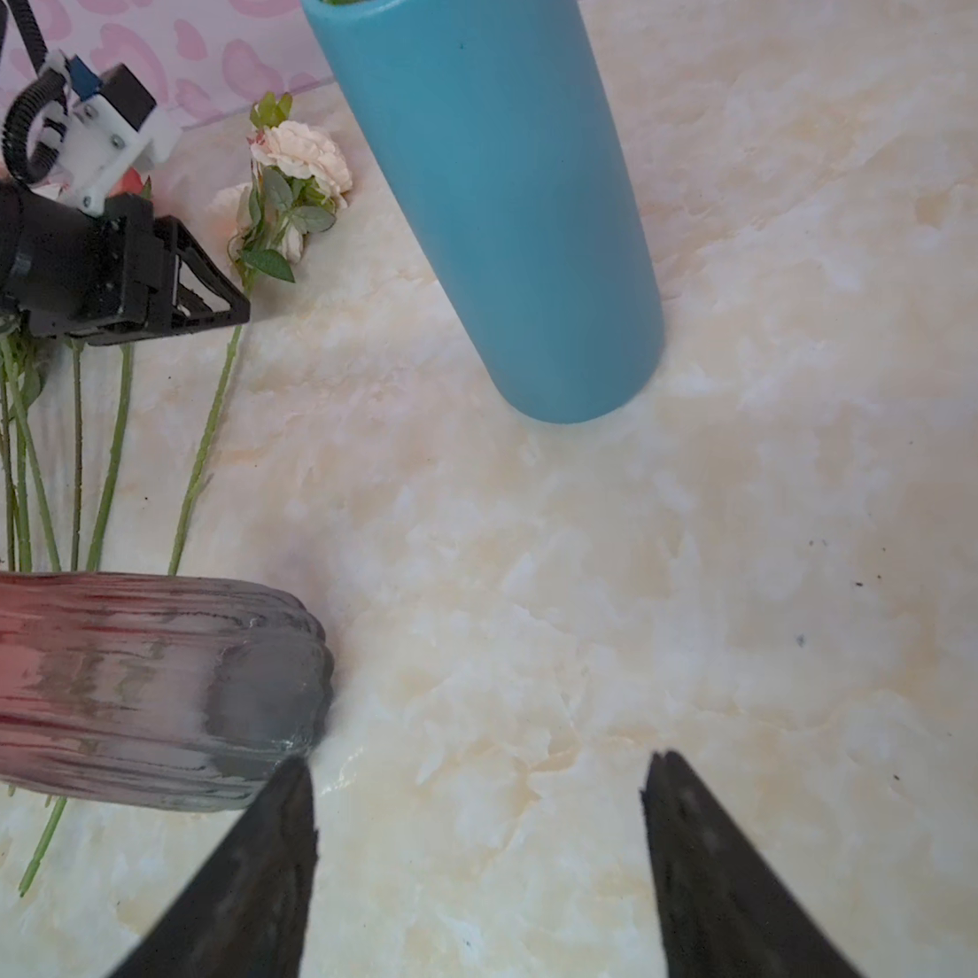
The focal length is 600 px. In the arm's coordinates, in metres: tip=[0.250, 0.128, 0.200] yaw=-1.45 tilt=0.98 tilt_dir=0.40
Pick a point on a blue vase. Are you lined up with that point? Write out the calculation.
Blue vase: at (460, 57)
Where the gripper would land if lowered vertically: (638, 769)
Error right in the picture ≈ 0.001 m
Error up in the picture ≈ 0.163 m
Picture right, in the arm's axes = (cos(yaw), sin(yaw)) = (cos(-1.45), sin(-1.45)) = (0.121, -0.993)
Picture up, in the arm's axes = (-sin(yaw), cos(yaw)) = (0.993, 0.121)
Move = error right × picture right + error up × picture up = 0.001 × (0.121, -0.993) + 0.163 × (0.993, 0.121) = (0.162, 0.019) m
New position = tip + move = (0.250, 0.128) + (0.162, 0.019) = (0.412, 0.147) m
Length of the move = √(0.162² + 0.019²) = 0.163 m
Lined up (within 0.02 m)? 0.163 ≥ 0.02, so no
